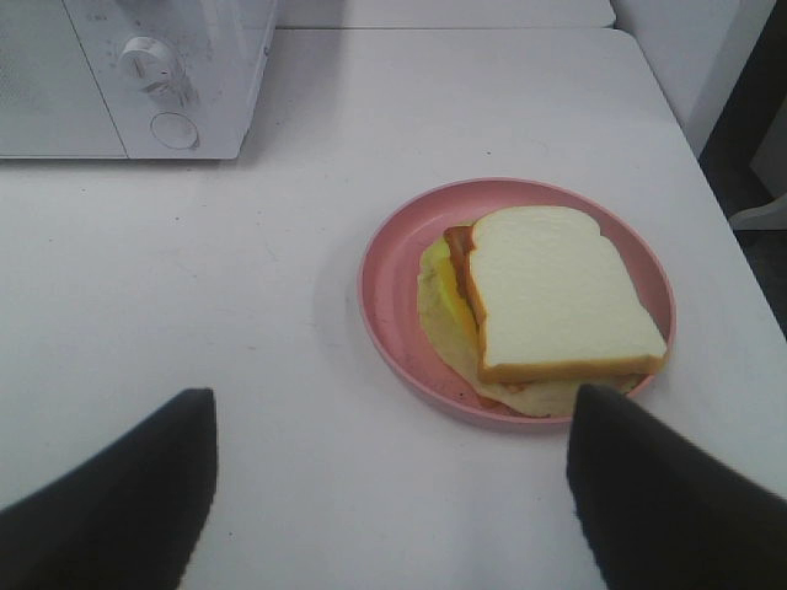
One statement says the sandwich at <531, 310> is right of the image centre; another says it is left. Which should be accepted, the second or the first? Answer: The first.
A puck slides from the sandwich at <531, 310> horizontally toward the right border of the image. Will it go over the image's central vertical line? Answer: No.
